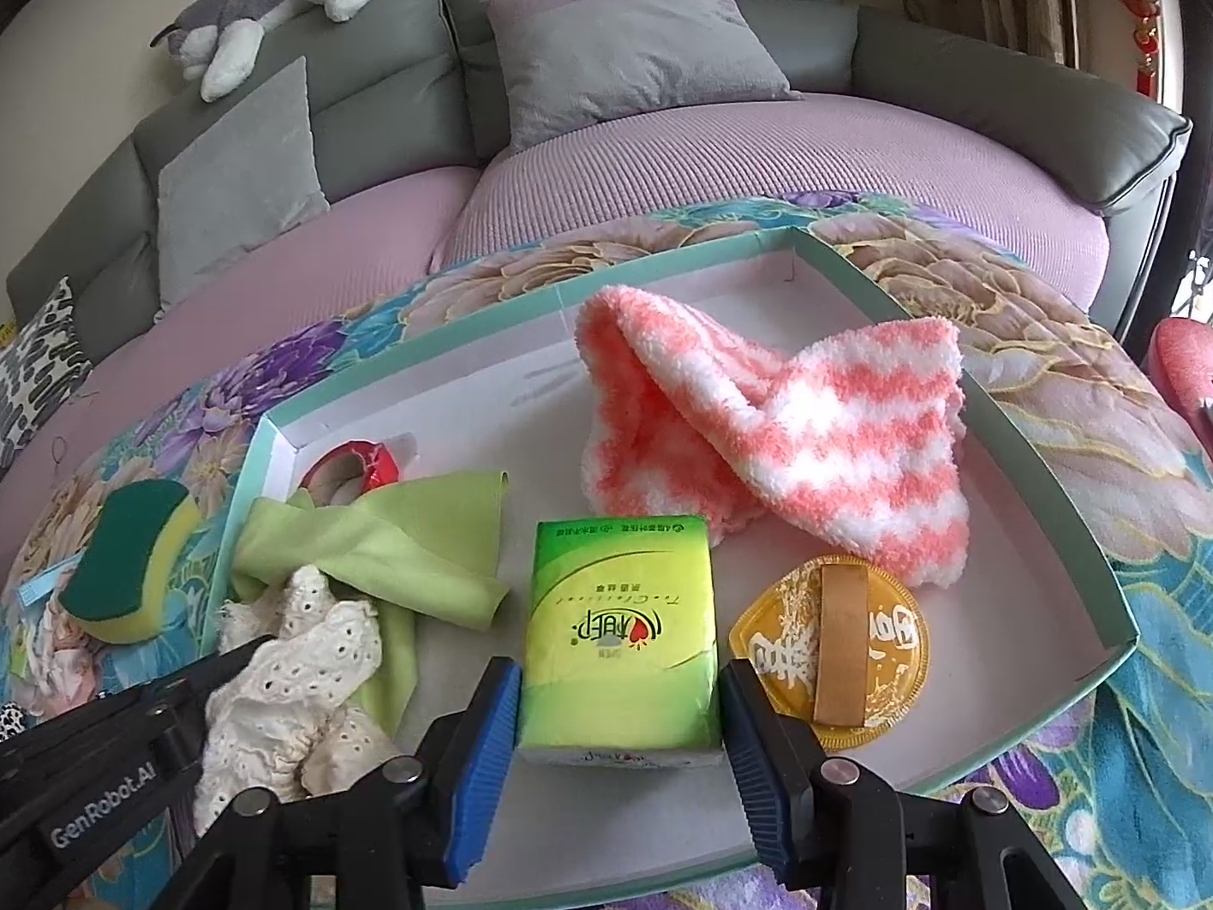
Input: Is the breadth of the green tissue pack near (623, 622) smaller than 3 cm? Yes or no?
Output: No.
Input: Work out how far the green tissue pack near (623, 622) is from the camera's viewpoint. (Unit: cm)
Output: The green tissue pack near (623, 622) sits about 12.6 cm away.
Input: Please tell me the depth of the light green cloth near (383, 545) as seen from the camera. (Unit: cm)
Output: Roughly 15.4 cm from the viewpoint.
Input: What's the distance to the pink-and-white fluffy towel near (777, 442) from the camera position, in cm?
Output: Looks like 12.7 cm.
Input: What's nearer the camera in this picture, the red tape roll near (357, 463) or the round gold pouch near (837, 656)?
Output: Closer: the round gold pouch
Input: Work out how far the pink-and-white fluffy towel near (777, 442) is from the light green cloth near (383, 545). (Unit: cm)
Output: Around 12.0 cm, point to point.
